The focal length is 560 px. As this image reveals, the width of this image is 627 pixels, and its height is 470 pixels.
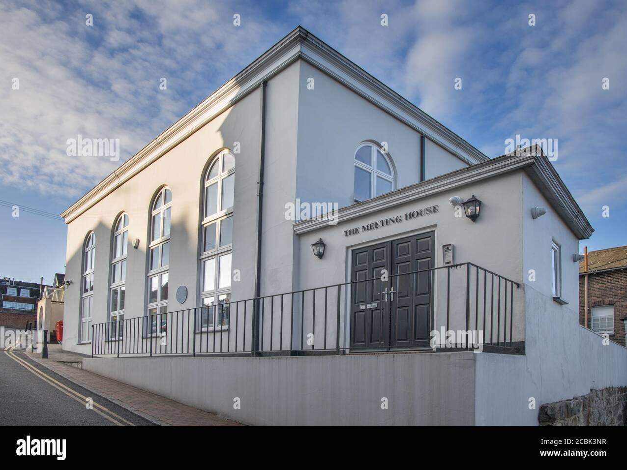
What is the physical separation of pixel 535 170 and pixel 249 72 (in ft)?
23.5

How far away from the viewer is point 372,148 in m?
13.2

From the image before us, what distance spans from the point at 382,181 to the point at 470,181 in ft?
17.8

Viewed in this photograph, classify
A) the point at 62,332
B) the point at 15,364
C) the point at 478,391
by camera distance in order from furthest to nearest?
1. the point at 62,332
2. the point at 15,364
3. the point at 478,391

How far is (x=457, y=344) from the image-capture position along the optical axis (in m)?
7.52

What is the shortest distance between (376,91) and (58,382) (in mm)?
9942

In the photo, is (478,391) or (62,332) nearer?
(478,391)

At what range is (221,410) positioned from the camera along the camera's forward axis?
32.0 ft

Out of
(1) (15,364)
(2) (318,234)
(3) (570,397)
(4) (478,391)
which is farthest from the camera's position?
(1) (15,364)

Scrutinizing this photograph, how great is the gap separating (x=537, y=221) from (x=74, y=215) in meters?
21.1

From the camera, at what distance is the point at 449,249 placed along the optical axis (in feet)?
27.3

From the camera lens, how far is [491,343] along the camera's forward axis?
6688 millimetres

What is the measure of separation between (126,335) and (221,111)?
271 inches

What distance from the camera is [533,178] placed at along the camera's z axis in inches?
305

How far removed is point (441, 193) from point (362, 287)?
2325 millimetres

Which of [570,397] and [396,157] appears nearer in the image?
[570,397]

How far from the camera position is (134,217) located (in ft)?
58.9

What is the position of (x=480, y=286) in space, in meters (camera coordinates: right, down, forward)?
(2.31, 0.72, 7.75)

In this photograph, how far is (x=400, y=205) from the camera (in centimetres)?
920

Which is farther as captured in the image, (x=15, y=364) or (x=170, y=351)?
(x=15, y=364)

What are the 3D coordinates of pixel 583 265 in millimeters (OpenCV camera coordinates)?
(12369, 1408, 25643)

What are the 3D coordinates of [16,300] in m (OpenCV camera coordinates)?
(-35.87, 7.88, 67.42)

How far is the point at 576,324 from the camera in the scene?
9.83 metres
